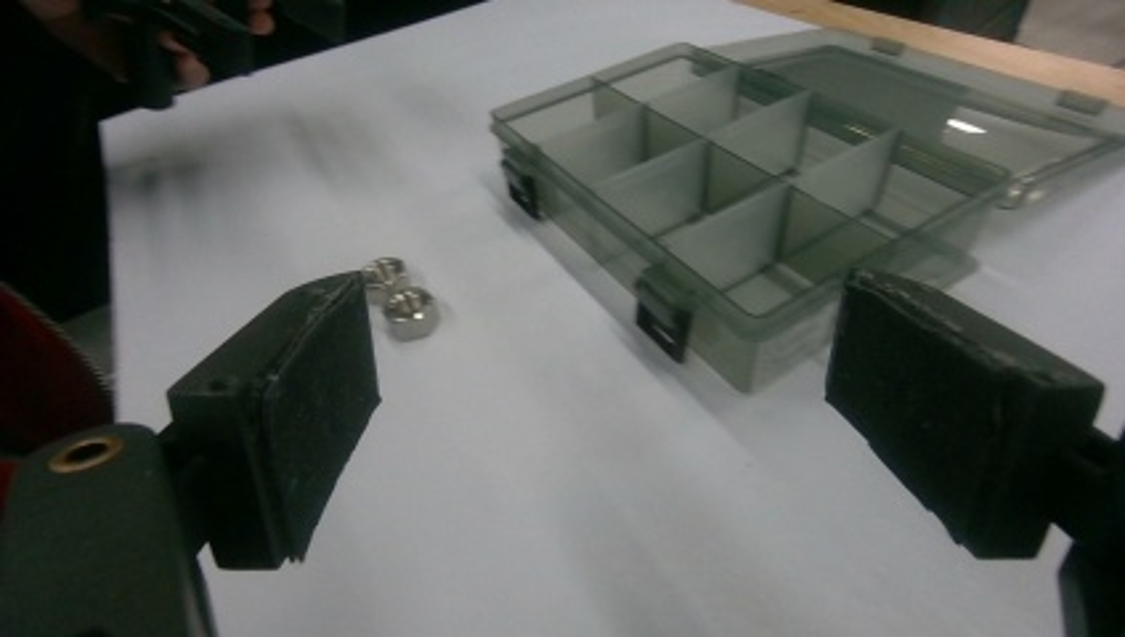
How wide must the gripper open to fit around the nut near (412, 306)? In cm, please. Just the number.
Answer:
2.2
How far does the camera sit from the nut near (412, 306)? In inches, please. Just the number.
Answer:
9.8
